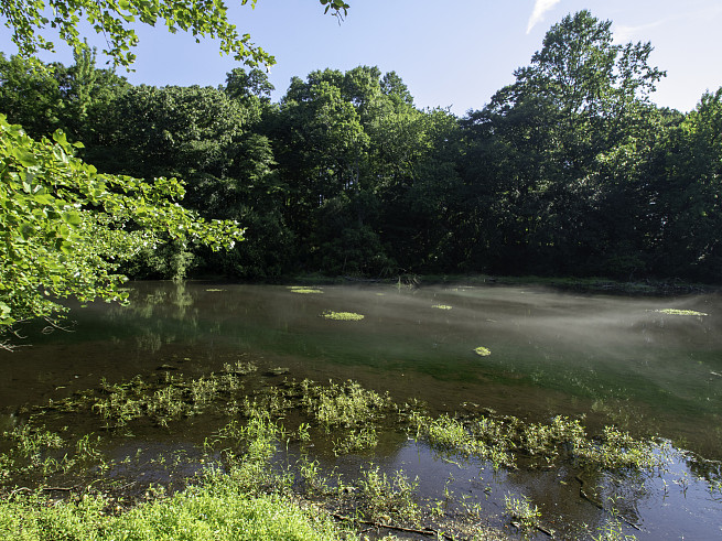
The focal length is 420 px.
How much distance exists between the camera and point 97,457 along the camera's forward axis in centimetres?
648

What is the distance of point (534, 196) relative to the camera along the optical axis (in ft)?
133

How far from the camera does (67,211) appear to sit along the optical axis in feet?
8.89

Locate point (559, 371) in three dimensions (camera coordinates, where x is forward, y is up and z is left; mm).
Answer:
(12852, -2969, -5775)

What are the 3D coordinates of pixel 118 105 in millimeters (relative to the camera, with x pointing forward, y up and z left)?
(38461, 15531, 22799)

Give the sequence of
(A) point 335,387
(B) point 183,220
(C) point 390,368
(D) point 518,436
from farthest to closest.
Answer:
(C) point 390,368 > (A) point 335,387 > (D) point 518,436 > (B) point 183,220

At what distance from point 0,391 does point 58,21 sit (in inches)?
339

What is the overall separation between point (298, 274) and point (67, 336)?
93.8 feet

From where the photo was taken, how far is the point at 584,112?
41587 millimetres

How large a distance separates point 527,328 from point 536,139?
2840 cm

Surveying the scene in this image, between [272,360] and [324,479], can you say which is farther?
[272,360]

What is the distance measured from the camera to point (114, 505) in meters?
5.22

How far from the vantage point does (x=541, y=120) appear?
135ft

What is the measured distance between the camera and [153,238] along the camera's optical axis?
22.6ft

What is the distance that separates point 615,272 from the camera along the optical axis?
3963 centimetres

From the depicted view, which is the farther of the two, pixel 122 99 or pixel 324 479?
pixel 122 99

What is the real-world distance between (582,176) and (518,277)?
10741 mm

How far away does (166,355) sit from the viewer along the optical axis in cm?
1280

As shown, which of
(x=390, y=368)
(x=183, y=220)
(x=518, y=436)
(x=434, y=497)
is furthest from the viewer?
(x=390, y=368)

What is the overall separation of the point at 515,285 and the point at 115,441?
3676cm

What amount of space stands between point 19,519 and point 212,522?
209cm

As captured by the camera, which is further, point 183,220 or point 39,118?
point 39,118

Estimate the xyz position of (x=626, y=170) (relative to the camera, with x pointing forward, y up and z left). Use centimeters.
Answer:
(4012, 909, -2393)
